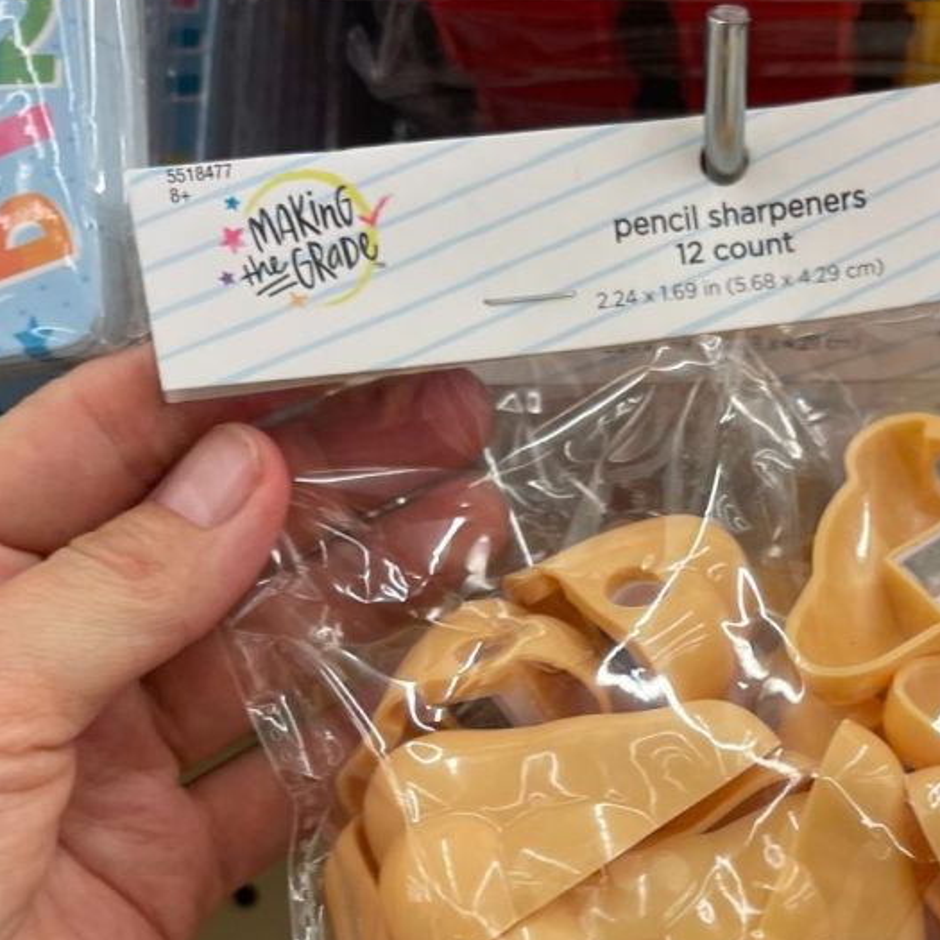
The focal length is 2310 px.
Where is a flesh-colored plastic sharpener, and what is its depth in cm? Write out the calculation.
Location: (532, 817)
Edge pixels: (382, 885), (754, 717)
Size in the image = √((754 − 382)² + (885 − 717)²) = 408 px
True size ≈ 5.4 cm
Depth = focal length × true size / size in the image = 2310 × 5.4 / 408 = 30.6 cm
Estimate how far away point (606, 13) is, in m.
0.324
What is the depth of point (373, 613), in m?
0.342
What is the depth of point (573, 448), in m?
0.350
